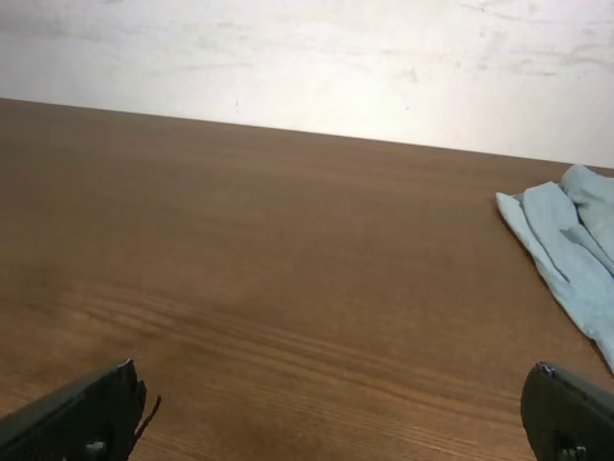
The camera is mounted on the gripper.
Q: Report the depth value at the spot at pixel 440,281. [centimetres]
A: 36.2 cm.
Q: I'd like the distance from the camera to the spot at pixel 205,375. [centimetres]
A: Close to 28.9 cm.
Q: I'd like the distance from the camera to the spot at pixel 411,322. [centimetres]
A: Its depth is about 32.3 cm.
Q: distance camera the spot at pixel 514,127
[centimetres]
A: Around 55.1 cm.
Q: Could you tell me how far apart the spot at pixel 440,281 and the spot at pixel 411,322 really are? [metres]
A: The distance is about 0.060 m.
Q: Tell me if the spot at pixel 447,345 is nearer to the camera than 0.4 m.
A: Yes
